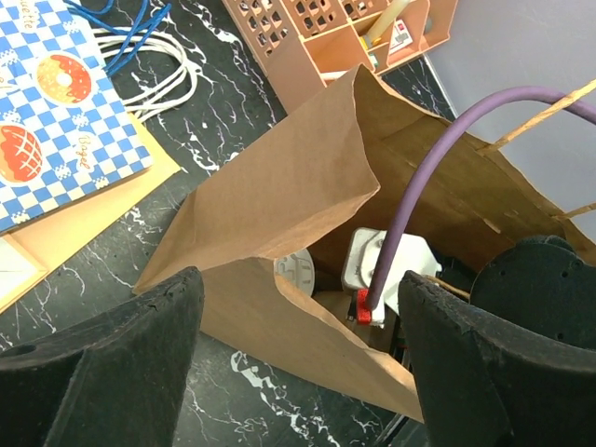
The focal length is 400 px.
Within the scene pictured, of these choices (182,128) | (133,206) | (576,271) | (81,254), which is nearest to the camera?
(576,271)

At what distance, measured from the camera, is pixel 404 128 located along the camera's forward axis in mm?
211

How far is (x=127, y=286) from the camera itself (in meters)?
0.398

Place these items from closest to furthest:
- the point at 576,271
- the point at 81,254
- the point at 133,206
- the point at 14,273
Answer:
the point at 576,271 < the point at 14,273 < the point at 81,254 < the point at 133,206

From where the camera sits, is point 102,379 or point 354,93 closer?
point 102,379

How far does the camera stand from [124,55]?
0.433 metres

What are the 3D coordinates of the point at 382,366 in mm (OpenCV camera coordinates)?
(39, 67, 186)

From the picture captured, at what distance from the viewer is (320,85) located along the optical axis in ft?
1.471

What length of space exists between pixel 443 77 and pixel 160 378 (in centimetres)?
72.8

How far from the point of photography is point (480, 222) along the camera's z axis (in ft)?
0.886

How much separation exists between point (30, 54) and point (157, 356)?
0.374 metres

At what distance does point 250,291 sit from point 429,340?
11.9 centimetres

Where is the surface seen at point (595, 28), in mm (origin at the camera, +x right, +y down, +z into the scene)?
(397, -260, 524)

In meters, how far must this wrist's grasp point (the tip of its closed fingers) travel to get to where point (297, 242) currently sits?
0.035

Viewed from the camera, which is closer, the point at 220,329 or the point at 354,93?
the point at 354,93

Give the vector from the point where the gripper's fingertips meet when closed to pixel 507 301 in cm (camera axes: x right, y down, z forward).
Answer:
(9.8, 1.7, 3.6)

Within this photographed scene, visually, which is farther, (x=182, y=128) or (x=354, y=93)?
(x=182, y=128)

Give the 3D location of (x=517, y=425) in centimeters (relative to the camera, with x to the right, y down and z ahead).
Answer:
(3.6, 3.3, 6.4)

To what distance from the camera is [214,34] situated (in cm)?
48.8

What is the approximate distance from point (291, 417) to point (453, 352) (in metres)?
0.419

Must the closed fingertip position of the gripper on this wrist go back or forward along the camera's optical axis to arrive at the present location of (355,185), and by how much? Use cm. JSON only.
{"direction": "forward", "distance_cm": 3.1}

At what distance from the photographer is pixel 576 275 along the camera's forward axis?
0.554 feet

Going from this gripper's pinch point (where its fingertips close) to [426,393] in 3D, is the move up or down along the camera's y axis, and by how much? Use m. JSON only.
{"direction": "down", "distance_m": 0.029}

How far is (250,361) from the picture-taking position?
0.446 m

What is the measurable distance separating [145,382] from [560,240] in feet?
0.634

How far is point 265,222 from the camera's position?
0.242 meters

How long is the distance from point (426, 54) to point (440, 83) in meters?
0.056
